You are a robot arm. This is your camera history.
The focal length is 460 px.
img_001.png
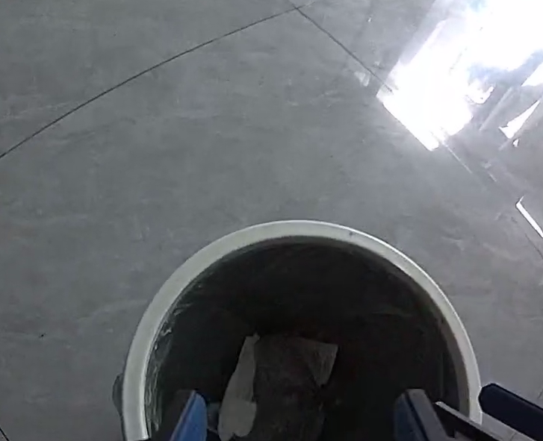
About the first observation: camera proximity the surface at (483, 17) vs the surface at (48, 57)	The surface at (48, 57).
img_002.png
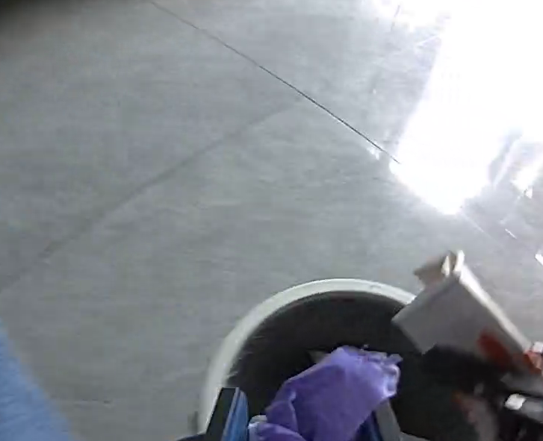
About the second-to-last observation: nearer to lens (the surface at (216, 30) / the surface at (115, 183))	The surface at (115, 183).
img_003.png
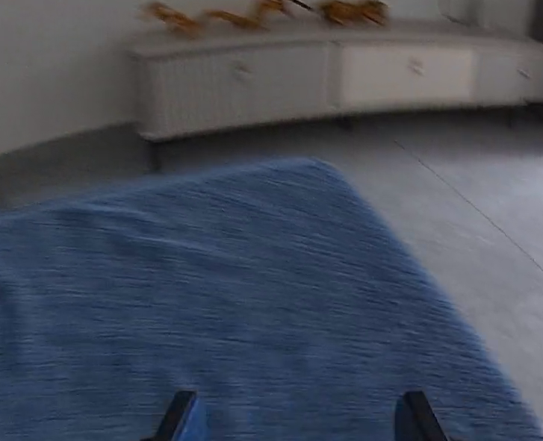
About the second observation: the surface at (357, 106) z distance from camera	988mm.
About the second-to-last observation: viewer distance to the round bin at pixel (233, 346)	346mm.
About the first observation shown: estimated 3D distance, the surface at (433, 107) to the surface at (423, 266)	334mm.
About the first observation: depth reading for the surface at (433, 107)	804mm.
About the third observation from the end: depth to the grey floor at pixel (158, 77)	696mm.
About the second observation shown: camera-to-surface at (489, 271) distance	757mm.
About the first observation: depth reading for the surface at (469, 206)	716mm.
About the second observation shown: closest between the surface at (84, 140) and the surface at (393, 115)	The surface at (84, 140).
